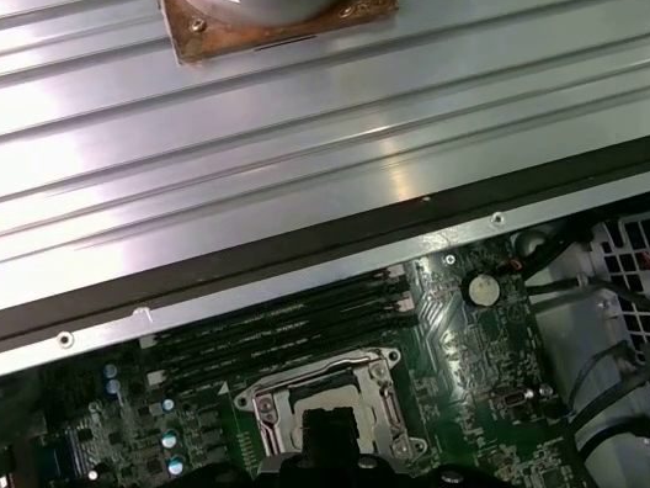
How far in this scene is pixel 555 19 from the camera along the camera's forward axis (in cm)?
37.2

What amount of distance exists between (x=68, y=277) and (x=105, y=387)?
0.256ft

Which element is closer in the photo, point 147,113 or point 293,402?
point 293,402

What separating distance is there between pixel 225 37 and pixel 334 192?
0.422ft

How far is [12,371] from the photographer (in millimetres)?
137

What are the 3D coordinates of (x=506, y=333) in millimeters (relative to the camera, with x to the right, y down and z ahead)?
(115, 57, 316)

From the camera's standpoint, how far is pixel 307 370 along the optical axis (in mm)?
293

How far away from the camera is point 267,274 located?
0.490ft

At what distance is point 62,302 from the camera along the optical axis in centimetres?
13.9

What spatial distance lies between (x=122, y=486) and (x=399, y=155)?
0.272 m

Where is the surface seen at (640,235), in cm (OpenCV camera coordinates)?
(19.0, -0.5, 30.2)

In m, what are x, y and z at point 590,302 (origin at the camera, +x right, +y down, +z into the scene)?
(0.181, 0.040, 0.342)

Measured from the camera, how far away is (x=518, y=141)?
1.175ft

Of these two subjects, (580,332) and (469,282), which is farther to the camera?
(580,332)

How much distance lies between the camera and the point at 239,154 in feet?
1.084

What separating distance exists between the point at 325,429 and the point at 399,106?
0.870ft

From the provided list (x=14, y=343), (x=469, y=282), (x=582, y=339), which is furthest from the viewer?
(x=582, y=339)

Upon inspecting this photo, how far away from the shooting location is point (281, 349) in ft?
0.963

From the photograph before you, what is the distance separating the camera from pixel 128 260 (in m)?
0.314

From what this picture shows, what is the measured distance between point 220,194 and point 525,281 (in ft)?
0.706

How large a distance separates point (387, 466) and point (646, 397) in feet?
0.991

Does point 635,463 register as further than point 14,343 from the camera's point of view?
Yes

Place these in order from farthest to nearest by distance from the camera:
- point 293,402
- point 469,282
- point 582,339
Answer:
point 582,339, point 469,282, point 293,402
